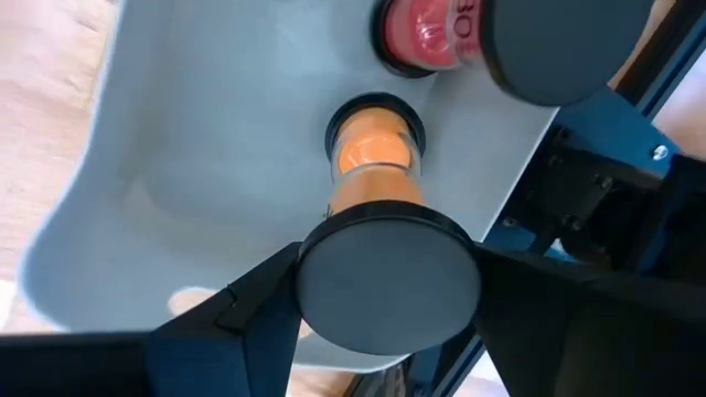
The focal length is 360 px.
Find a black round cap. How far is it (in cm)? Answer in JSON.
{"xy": [388, 279], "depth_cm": 8.2}
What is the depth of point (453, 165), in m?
0.197
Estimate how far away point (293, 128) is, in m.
0.181
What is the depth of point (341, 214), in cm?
8.3
